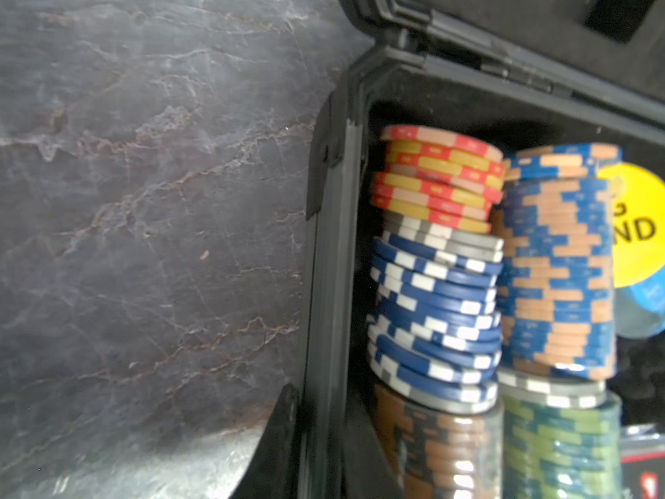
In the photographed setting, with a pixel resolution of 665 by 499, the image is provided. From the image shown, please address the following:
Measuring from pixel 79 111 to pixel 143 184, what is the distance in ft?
0.108

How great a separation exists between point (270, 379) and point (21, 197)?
10.9 cm

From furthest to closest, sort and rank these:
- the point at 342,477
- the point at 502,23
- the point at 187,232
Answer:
the point at 187,232 → the point at 502,23 → the point at 342,477

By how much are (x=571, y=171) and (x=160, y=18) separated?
0.162 metres

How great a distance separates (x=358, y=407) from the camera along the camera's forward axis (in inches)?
3.23

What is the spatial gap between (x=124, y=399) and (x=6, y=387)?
0.035 meters

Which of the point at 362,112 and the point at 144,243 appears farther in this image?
the point at 144,243

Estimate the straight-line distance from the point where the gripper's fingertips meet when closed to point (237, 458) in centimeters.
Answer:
4.4

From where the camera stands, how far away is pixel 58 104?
94 mm

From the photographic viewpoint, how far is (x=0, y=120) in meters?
0.088

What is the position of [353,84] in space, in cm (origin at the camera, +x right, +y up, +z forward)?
(0.6, 4.6, 8.2)

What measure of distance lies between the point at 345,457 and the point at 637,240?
0.470 ft

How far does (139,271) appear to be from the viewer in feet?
0.329

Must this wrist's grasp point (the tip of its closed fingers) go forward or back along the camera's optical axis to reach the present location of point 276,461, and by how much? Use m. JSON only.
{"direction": "back", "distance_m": 0.034}

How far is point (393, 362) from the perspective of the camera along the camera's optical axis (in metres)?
0.085

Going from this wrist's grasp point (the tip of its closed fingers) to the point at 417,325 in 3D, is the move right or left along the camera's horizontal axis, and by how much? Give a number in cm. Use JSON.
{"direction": "right", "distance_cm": 3.1}

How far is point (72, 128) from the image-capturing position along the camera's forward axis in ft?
0.313

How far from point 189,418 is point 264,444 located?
53 millimetres

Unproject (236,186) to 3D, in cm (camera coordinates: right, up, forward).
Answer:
(-4.1, 2.5, 11.4)

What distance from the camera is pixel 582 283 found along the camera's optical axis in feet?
0.307

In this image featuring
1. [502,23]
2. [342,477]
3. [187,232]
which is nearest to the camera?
[342,477]

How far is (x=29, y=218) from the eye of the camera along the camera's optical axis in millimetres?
90

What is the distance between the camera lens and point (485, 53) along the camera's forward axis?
3.45 inches

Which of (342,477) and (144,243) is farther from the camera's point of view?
(144,243)

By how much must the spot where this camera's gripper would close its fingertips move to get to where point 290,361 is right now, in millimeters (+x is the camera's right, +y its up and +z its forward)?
(-12, 4, 21)

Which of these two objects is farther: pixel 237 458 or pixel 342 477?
pixel 237 458

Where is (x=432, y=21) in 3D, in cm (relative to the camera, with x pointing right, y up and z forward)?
(2.9, 6.2, 8.1)
